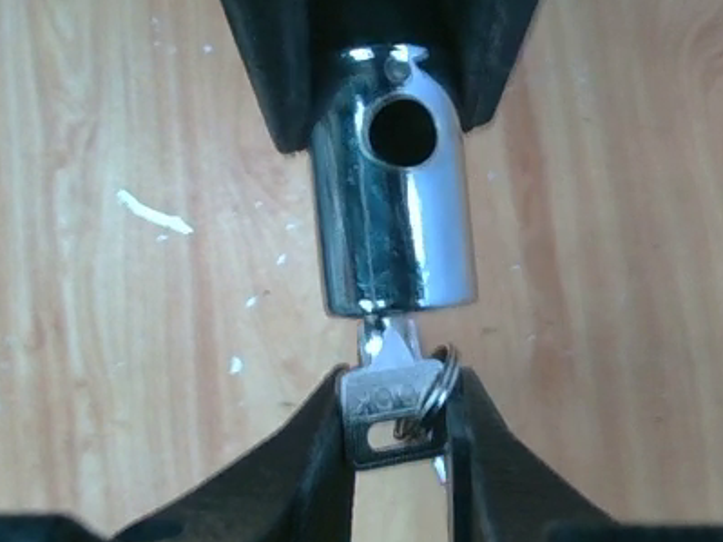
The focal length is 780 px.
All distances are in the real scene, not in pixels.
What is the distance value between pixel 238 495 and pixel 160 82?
0.282 m

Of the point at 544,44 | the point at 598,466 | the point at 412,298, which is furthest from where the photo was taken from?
the point at 544,44

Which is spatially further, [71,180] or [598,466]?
[71,180]

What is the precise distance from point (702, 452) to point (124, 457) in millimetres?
234

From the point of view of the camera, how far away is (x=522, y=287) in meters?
0.317

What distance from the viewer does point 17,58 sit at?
1.134 feet

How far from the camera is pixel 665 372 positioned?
30.8 centimetres

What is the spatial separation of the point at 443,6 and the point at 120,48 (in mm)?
259

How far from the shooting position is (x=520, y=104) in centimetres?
32.6

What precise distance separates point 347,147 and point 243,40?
0.021 metres

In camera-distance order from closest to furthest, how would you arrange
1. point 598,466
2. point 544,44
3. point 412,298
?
point 412,298
point 598,466
point 544,44

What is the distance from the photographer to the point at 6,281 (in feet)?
1.097

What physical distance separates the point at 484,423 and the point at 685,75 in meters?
0.265

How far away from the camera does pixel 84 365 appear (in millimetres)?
328

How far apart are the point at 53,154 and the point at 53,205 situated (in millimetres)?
22

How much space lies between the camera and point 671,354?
309 millimetres

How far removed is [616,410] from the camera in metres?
0.308

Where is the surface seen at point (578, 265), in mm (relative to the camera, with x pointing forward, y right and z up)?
(316, 91, 2)

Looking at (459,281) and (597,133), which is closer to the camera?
(459,281)

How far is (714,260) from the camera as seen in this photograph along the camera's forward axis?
31.2cm

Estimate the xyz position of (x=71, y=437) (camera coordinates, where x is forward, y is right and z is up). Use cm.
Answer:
(32.5, -11.6, -6.7)

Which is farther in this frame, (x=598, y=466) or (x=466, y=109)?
(x=598, y=466)

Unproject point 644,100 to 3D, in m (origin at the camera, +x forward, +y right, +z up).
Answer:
(0.322, 0.121, 0.072)
